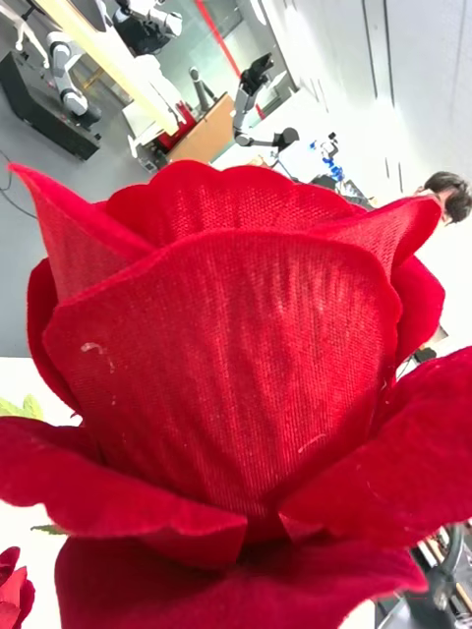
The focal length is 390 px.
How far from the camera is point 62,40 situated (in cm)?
273.7

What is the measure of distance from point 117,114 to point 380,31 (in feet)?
11.88

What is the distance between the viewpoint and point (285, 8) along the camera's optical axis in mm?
4680

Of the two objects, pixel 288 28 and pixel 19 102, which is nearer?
pixel 19 102

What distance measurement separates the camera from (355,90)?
4.41m

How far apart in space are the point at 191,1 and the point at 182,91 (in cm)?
110.7

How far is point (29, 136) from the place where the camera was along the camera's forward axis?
2.71 meters

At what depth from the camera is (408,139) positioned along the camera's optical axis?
404.6 centimetres

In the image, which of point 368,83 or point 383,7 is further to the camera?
point 368,83

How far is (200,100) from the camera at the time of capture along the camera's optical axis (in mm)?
5986

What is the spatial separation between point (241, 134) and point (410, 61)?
2.19m

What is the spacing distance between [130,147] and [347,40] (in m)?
2.80

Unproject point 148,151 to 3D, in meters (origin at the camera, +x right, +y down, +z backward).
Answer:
(-1.266, -2.437, -5.729)

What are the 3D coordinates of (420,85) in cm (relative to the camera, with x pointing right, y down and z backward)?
(163.7, -201.4, -334.8)

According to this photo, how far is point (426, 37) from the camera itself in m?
2.93

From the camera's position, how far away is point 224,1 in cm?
535.7

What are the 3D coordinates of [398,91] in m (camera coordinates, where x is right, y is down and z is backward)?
(1.588, -2.153, -3.677)

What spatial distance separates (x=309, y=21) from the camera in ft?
14.35

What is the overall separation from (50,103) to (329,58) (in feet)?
10.76

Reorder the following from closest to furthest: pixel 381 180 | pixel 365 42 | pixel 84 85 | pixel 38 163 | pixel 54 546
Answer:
pixel 54 546 → pixel 38 163 → pixel 365 42 → pixel 84 85 → pixel 381 180

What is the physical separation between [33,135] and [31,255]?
1358 mm

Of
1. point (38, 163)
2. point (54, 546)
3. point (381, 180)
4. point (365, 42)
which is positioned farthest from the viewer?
point (381, 180)
